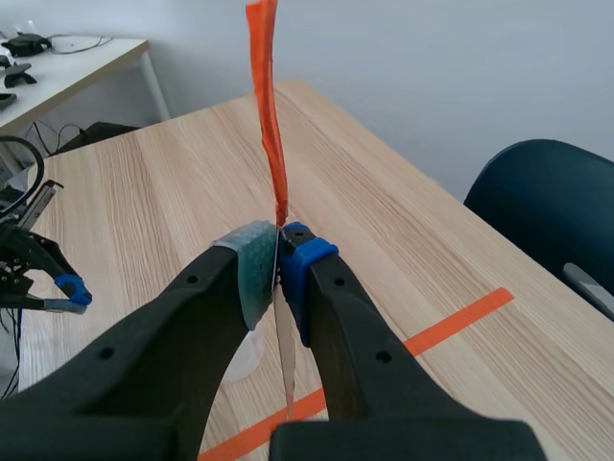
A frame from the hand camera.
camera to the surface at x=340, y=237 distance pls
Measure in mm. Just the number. 524
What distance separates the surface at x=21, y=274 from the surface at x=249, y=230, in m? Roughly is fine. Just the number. 0.34
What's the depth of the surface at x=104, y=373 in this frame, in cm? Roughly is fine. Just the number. 6
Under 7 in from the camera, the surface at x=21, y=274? No
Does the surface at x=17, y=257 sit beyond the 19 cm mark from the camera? Yes
